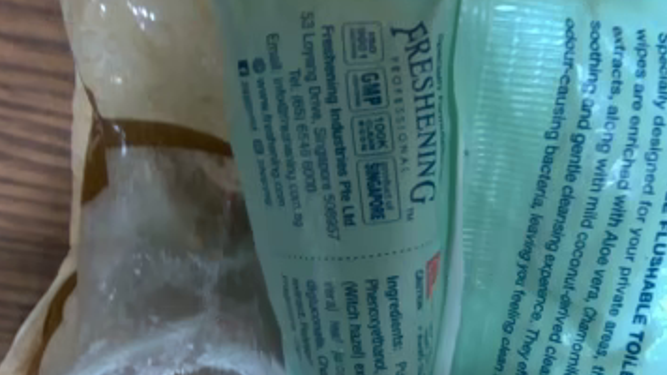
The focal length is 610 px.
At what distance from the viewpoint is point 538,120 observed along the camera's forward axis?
0.310ft

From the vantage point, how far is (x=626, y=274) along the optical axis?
0.10m

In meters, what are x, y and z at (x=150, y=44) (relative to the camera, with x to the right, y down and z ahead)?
(-0.034, -0.027, 0.119)

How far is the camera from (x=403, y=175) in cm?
8.9

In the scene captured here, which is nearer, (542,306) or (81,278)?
(542,306)

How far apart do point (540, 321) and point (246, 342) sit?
0.211ft

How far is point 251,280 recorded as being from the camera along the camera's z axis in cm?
12.8

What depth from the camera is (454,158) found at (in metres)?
0.10

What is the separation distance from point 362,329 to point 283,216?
2.1 centimetres

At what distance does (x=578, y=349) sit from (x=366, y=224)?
0.04m

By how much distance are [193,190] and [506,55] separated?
6.6cm

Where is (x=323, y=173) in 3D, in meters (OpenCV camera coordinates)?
(-0.001, -0.002, 0.091)

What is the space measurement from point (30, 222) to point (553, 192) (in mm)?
105

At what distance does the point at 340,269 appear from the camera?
0.290ft

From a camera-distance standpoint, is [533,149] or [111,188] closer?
[533,149]

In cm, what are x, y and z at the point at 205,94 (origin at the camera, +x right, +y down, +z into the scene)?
(-2.4, -1.8, 12.1)

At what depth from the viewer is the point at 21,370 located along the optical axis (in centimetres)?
13.7

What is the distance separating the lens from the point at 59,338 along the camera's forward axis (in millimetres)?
134

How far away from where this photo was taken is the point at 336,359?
87 mm

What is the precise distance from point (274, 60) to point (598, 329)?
0.07 meters

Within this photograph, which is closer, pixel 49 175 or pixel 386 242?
pixel 386 242
